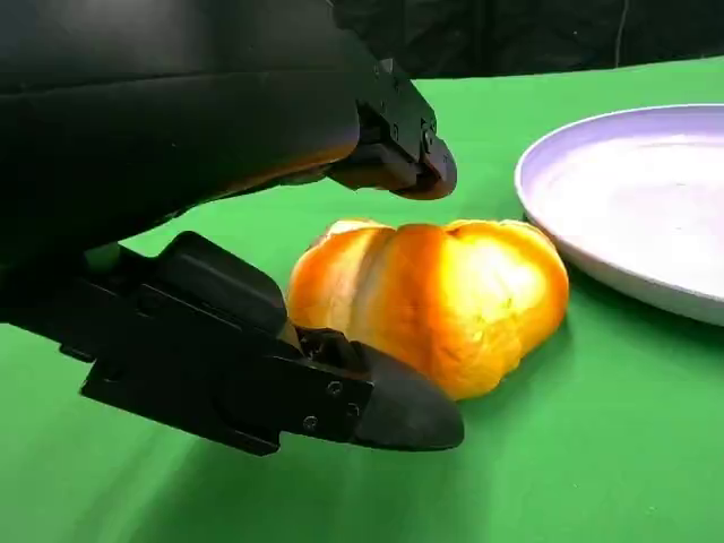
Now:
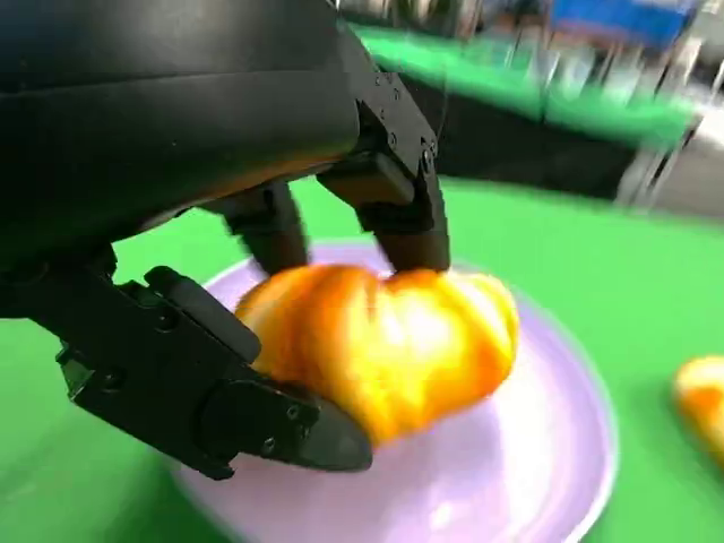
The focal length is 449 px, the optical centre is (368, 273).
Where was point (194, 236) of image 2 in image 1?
[455, 144]
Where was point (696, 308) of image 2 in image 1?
out of view
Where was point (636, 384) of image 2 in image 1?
out of view
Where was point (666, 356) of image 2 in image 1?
out of view
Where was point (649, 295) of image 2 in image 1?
out of view
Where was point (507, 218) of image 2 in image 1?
out of view
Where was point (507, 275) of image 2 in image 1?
out of view
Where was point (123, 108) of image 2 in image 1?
on the gripper
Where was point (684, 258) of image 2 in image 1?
out of view
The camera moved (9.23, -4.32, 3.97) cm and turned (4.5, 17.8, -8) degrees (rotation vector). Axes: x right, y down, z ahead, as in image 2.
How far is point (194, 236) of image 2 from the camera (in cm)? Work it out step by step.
In image 1: (455, 144)
Lens distortion: small
With the camera's turn undone = (455, 144) rotated by (-4.5, -17.8, 8) degrees = (328, 187)
Parallax in x = 328 - 194 = 134 px
Pixels from centre = 328 - 368 = -40 px
Depth = (focal length * move right - pixels from centre * move ahead) / parallax = (449 * 9.23 - (-40) * 3.97) / 134 = (4144.27 - (-158.8)) / 134 = 4303.07 / 134 = 32.1 cm
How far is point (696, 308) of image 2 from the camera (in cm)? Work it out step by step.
In image 1: out of view, so can't triangulate
Estimated depth ≈ 33.2 cm
